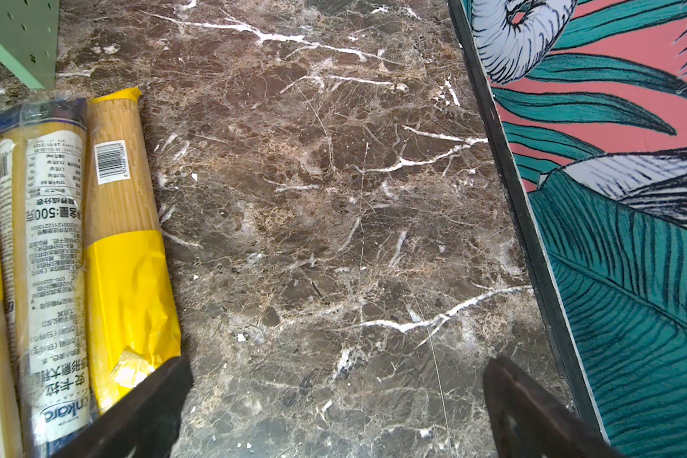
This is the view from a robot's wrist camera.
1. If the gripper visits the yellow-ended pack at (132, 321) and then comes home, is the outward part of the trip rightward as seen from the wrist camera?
No
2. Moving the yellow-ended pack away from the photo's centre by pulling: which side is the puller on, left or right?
Left
